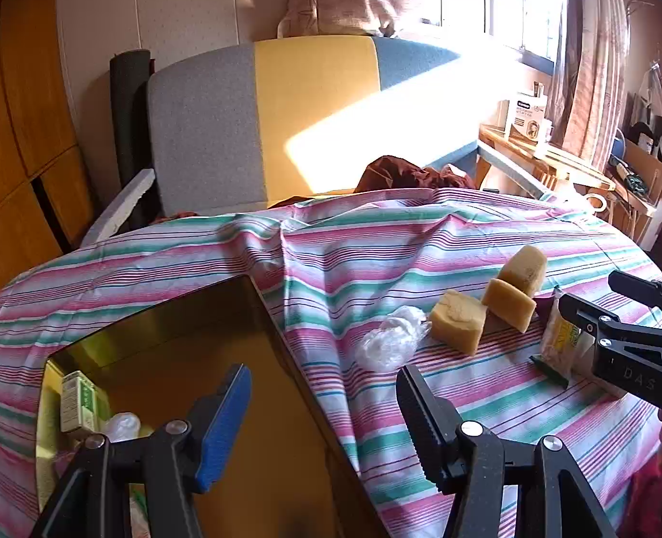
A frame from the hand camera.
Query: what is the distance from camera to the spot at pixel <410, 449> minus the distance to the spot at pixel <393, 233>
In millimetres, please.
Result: -225 millimeters
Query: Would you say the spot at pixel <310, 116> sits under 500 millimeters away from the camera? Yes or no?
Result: no
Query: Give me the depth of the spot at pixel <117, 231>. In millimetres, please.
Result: 661 millimeters
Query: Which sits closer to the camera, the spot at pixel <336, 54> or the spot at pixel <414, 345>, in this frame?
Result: the spot at pixel <414, 345>
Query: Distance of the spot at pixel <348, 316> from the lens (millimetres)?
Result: 313 millimeters
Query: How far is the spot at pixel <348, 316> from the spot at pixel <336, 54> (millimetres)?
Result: 840 millimeters
